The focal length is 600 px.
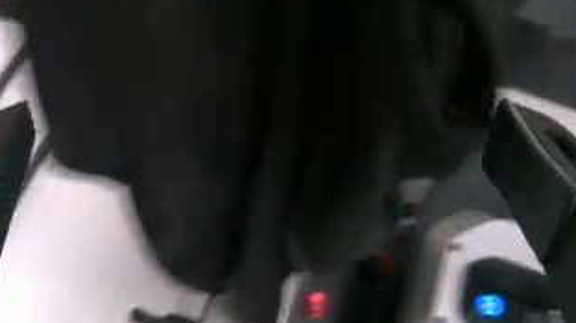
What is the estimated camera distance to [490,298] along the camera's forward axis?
0.503m

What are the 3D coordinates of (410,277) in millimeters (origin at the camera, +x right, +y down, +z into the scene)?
(97, 95, 513)

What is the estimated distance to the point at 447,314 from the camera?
0.482 meters

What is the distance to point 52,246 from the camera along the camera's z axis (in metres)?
0.978

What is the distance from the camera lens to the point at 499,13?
1.928ft

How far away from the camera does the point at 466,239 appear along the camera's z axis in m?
0.505

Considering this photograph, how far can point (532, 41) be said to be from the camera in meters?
0.578

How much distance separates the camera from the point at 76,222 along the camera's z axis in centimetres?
99.7

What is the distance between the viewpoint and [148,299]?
0.953 m

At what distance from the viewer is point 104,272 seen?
96.6cm
